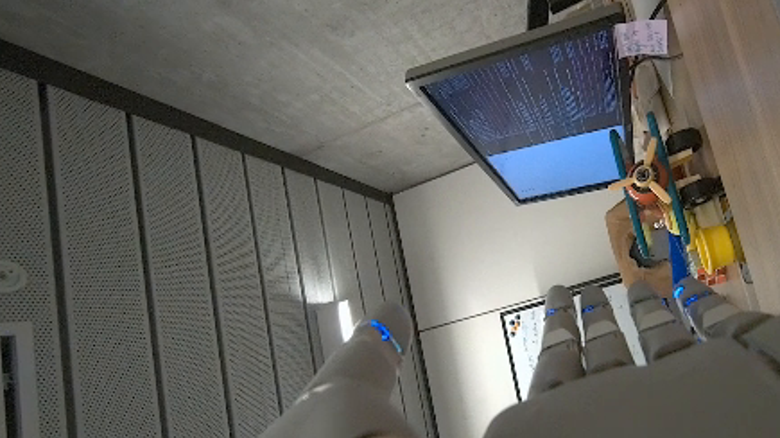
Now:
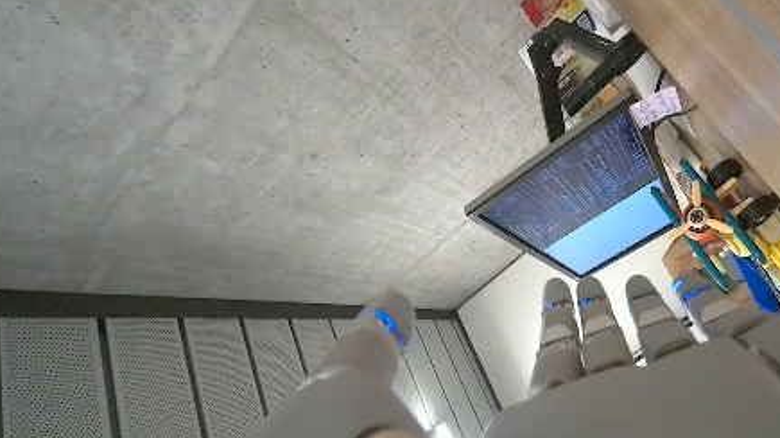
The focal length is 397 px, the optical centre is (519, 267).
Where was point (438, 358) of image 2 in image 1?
[359, 234]
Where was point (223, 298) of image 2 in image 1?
[107, 80]
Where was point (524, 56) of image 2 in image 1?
out of view
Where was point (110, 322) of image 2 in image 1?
out of view
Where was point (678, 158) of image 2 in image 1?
[647, 109]
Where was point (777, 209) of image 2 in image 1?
[717, 195]
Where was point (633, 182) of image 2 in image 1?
[596, 118]
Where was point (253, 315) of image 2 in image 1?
[145, 114]
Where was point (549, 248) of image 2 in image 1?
[493, 158]
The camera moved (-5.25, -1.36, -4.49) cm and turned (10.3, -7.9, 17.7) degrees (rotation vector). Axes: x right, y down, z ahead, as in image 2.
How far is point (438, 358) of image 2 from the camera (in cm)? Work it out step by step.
In image 1: (359, 234)
Lens distortion: small, but non-square pixels can throw off triangulation
Estimated depth ≈ 231.4 cm
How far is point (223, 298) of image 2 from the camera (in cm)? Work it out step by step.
In image 1: (107, 80)
Lens distortion: small, but non-square pixels can throw off triangulation
Estimated depth ≈ 152.1 cm
